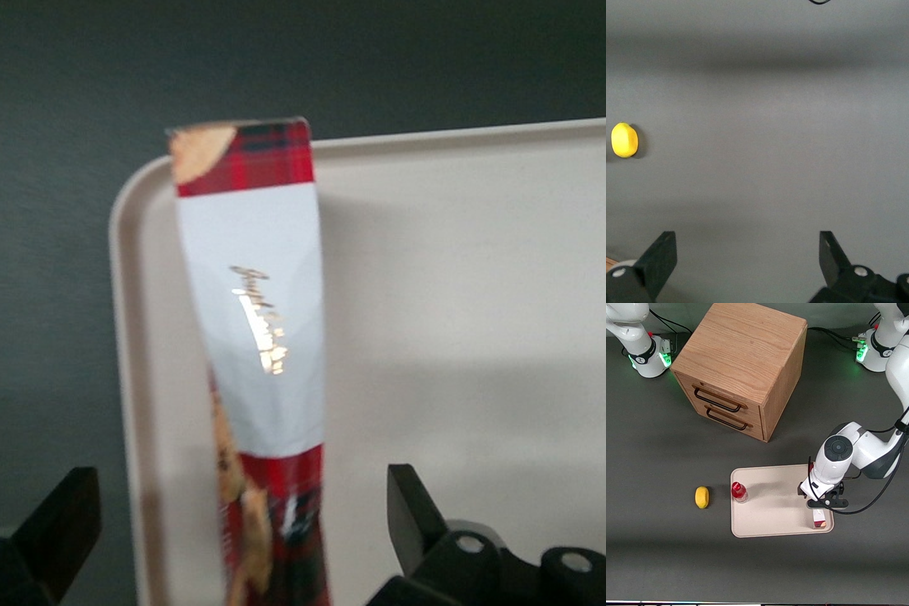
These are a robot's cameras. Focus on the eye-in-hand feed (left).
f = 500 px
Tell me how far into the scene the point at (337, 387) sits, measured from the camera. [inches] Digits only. 8.6
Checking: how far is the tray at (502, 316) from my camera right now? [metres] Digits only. 0.223
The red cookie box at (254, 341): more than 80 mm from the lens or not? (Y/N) Y
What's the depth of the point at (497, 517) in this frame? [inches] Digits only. 8.7
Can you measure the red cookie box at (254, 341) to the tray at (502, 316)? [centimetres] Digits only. 13.7
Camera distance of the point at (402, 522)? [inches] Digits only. 5.1
